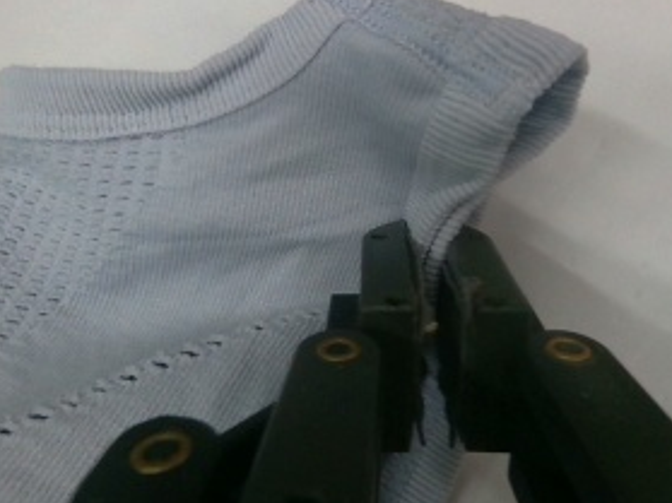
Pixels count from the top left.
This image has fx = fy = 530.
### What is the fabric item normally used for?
Wearing as clothing

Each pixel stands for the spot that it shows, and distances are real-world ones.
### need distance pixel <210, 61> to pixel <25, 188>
5.3 cm

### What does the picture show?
A black gripper is pinching the edge of a light blue-grey knit garment lying on a white surface.

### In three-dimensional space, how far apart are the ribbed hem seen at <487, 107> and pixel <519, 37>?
1.3 cm

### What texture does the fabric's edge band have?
The edge band has fine ribbed lines running across it.

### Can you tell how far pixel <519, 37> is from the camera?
8.9 cm

